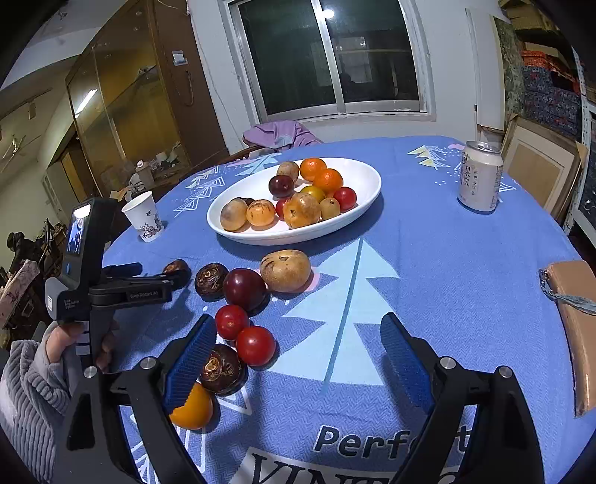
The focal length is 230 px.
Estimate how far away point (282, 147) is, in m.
1.085
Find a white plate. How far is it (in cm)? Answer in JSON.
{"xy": [361, 177], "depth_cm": 33.5}
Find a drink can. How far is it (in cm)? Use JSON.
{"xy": [481, 174], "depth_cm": 21.2}
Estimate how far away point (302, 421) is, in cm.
12.4
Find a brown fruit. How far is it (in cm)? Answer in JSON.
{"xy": [303, 210], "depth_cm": 25.0}
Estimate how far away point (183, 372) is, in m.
0.074
